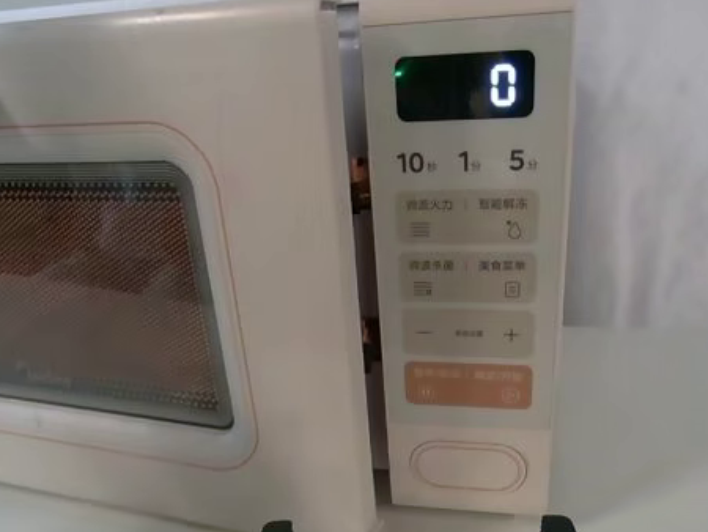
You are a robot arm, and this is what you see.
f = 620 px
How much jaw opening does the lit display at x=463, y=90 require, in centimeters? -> 2.3 centimeters or so.
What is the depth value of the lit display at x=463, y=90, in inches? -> 9.2 inches or so.
